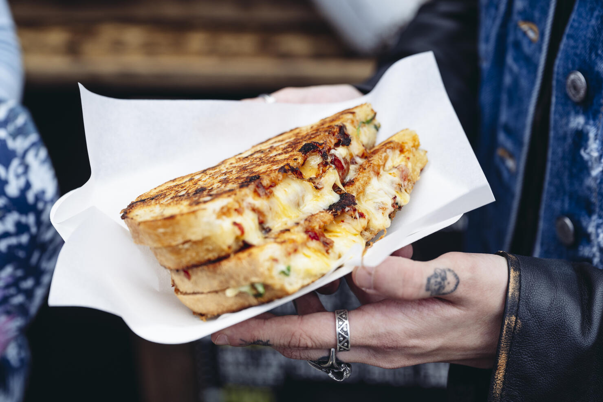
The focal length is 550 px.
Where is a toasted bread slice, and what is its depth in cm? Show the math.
Location: (250, 188)
Endpoints: (134, 241), (377, 129)
Size in the image = sqrt((377 - 134)^2 + (241 - 129)^2) = 268 px
Physical size: about 14.6 cm
Distance = focal length * physical size / size in the image = 550 * 14.6 / 268 = 30.0 cm
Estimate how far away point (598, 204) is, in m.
0.31
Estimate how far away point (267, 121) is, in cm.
41.0
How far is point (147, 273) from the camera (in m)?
0.32
